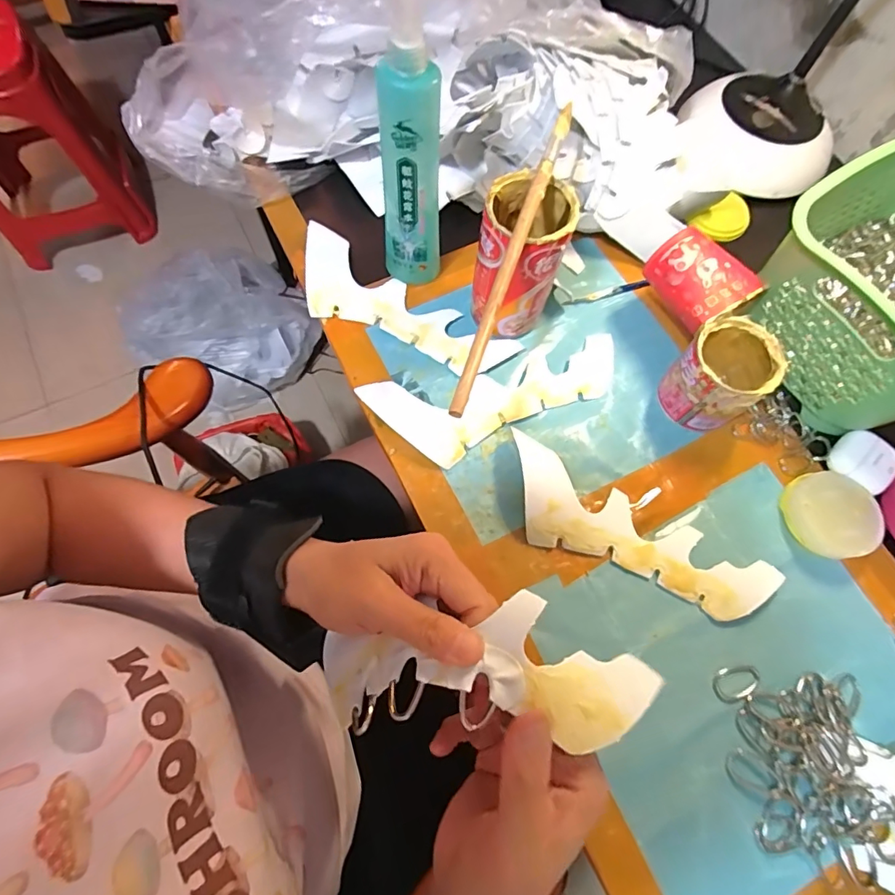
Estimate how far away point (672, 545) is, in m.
0.361
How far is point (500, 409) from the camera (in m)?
0.405
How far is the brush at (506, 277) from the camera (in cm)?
31.7
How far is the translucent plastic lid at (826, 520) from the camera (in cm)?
38.2
